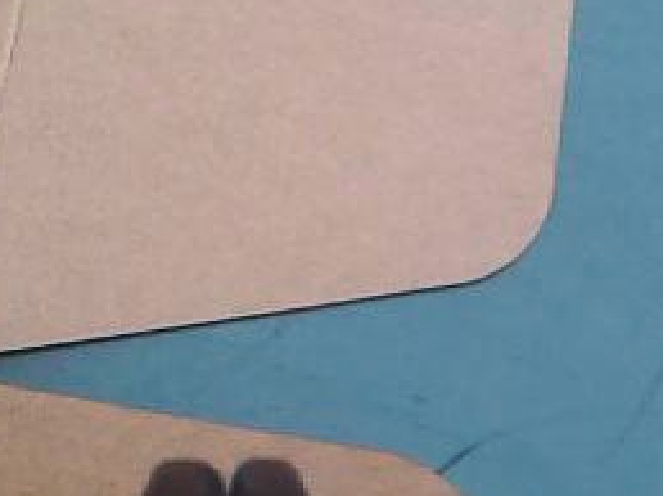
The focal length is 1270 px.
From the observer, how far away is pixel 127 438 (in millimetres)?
202

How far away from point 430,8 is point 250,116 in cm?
3.8

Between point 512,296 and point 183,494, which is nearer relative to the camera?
point 183,494

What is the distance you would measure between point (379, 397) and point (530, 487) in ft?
0.090

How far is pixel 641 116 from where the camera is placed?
22.7 cm

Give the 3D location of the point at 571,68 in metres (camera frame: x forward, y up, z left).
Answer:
(0.228, 0.032, -0.042)

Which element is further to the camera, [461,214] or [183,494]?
[461,214]

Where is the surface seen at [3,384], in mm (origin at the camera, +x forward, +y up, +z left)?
(205, -22, 54)

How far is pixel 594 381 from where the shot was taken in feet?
0.701

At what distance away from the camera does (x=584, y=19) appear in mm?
231

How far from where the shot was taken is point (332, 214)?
0.216 m

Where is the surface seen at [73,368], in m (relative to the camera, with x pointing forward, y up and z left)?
(0.207, -0.020, 0.043)

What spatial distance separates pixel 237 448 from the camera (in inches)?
8.01

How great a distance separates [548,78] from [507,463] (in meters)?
0.068

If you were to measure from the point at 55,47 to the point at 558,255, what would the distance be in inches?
3.71

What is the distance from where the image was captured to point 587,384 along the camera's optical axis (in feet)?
0.700

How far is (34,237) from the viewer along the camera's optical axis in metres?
0.211

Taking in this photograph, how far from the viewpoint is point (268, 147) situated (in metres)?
0.219

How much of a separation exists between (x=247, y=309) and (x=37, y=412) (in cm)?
3.8

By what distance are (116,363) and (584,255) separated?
0.264 feet
